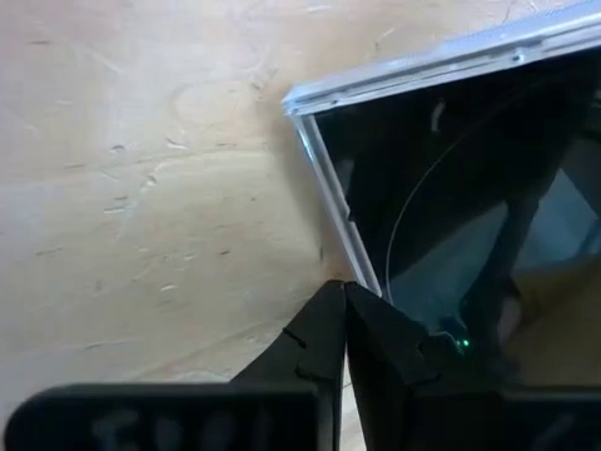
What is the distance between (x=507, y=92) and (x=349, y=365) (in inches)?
3.00

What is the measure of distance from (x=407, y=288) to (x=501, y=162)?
4.1 centimetres

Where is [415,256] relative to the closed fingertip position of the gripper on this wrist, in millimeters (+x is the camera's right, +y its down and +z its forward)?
(18, -12, -2)

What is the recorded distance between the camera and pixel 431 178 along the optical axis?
102mm

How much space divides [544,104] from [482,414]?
90 millimetres

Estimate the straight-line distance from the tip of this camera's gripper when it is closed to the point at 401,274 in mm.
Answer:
16

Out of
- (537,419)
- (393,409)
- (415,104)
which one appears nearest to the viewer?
(537,419)

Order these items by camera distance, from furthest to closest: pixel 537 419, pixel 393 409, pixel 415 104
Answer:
pixel 415 104 > pixel 393 409 > pixel 537 419

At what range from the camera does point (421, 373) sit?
60 millimetres

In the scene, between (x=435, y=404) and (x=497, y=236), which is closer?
(x=435, y=404)

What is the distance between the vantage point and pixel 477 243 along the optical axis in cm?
10.8

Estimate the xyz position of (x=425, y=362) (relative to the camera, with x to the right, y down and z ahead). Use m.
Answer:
(0.020, 0.022, 0.063)

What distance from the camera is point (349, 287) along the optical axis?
0.10 metres

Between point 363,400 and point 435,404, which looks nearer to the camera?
point 435,404

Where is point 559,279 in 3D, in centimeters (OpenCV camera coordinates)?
(7.3, 1.5, 11.2)

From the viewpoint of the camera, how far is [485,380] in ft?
0.20

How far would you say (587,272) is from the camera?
0.366ft

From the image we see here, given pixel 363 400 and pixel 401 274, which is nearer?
pixel 363 400

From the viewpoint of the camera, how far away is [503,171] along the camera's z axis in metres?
0.10

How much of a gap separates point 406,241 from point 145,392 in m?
0.08

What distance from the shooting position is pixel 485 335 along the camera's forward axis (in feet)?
0.38

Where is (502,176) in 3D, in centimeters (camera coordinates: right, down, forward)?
(5.3, -1.3, 10.5)

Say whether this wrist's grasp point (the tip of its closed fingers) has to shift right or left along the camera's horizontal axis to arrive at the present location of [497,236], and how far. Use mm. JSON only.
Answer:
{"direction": "right", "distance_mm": 41}

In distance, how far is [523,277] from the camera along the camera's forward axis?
0.367ft

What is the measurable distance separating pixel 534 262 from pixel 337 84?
7.4 cm

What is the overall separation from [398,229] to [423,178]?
0.01m
